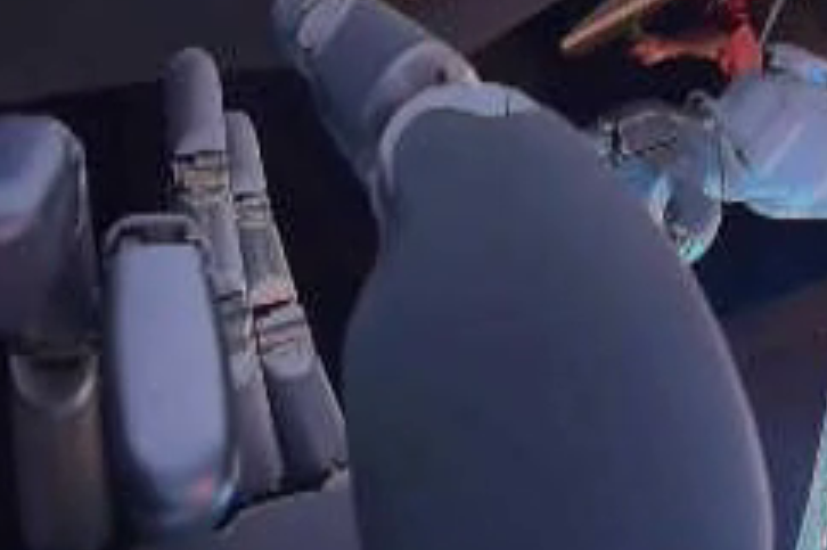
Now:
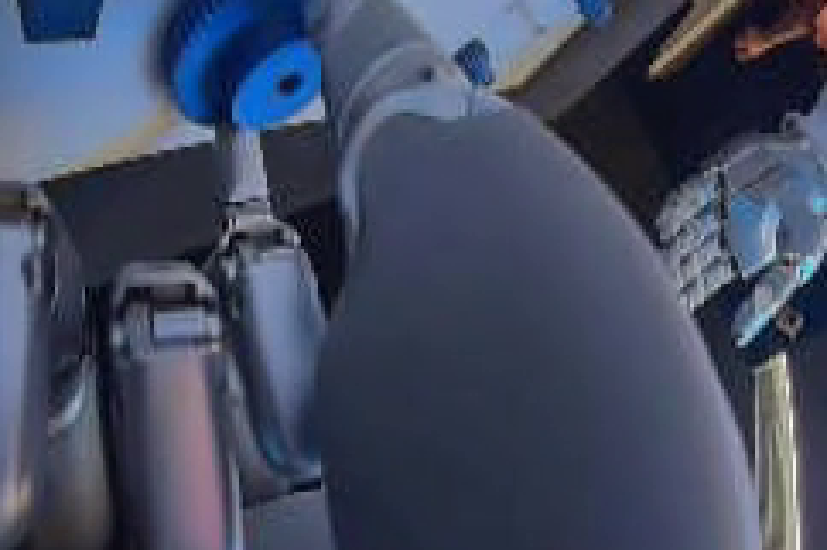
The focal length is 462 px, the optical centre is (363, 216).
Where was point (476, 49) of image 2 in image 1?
out of view
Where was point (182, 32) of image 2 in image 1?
out of view
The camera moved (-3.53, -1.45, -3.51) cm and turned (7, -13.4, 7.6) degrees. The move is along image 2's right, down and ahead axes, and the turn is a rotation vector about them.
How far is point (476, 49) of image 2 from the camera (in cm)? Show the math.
Same point in image 1: out of view, so can't triangulate
Depth by eye ≈ 24.4 cm
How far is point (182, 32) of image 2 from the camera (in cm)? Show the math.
Same point in image 1: out of view, so can't triangulate
Depth by eye ≈ 10.8 cm
